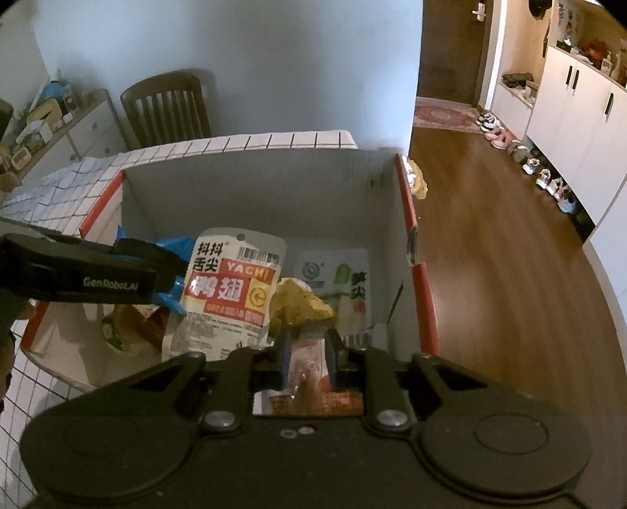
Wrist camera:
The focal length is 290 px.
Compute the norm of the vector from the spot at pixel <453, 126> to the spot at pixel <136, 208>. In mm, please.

About 2390 mm

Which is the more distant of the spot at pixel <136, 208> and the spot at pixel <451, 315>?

The spot at pixel <451, 315>

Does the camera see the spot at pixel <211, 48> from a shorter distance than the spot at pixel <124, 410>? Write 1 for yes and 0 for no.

0

